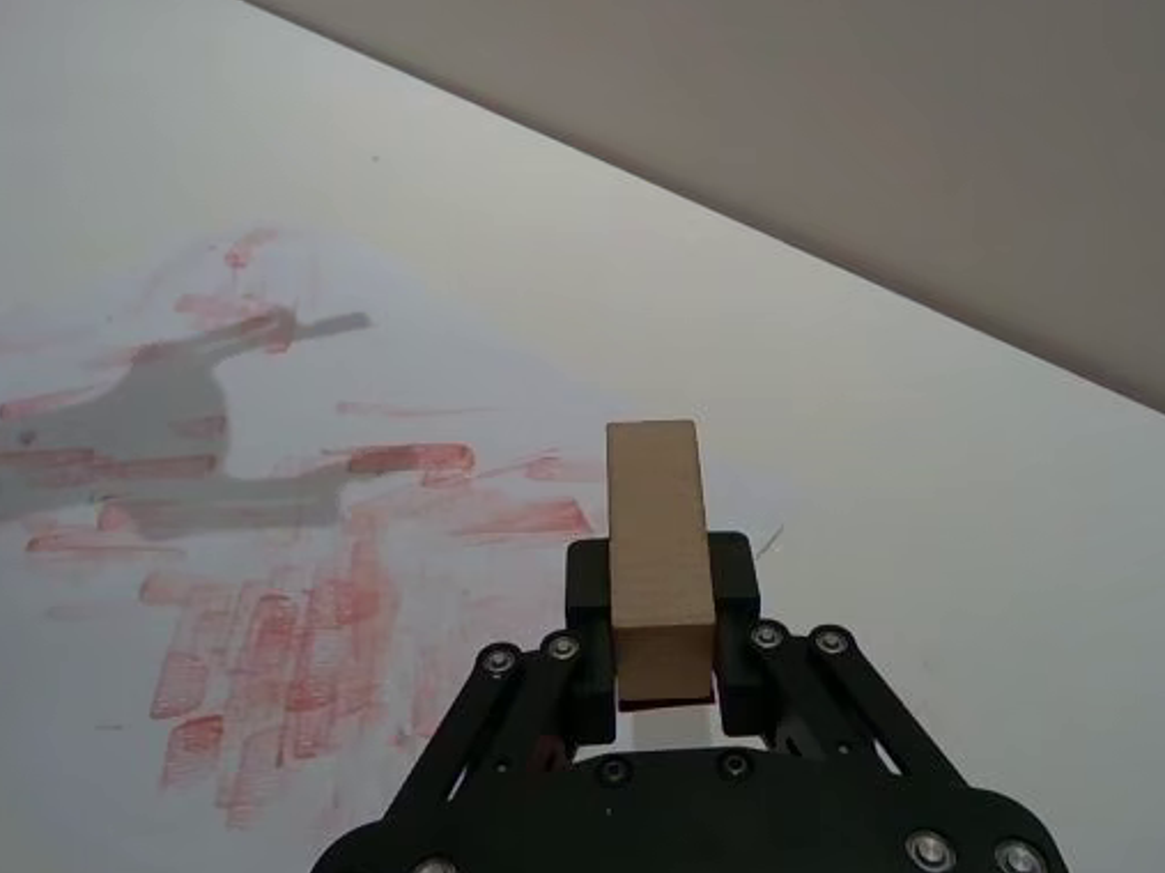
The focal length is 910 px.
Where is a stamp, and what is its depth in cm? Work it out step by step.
Position in the image: (656, 550)
Edge pixels: (654, 420), (667, 707)
Size in the image = sqrt((667 - 654)^2 + (707 - 420)^2) = 287 px
Real size: about 5.0 cm
Distance from the camera = focal length * real size / size in the image = 910 * 5.0 / 287 = 15.9 cm
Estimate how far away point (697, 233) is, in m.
0.43
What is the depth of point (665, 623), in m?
0.15
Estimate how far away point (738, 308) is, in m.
0.38
